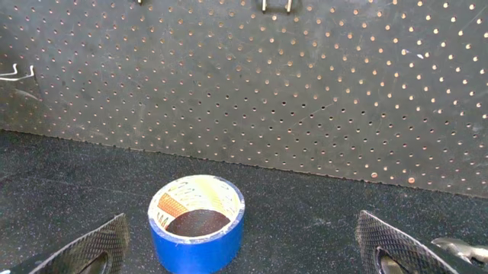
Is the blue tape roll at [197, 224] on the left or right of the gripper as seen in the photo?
left
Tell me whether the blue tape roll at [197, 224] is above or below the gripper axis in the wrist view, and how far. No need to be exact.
down 0.14 m
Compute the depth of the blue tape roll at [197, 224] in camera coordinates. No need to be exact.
about 0.28 m
